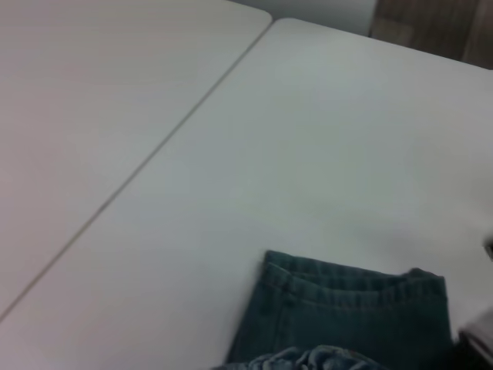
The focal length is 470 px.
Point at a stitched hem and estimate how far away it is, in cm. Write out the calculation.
Pixel: (347, 289)
Endpoints: (263, 282), (445, 291)
Size in the image = sqrt((445 - 263)^2 + (291 - 282)^2) = 182 px
Actual size: about 16.9 cm
Distance from the camera = focal length * actual size / size in the image = 470 * 16.9 / 182 = 43.6 cm
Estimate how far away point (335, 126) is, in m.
0.601
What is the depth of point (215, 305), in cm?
43.2
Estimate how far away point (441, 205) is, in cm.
51.8
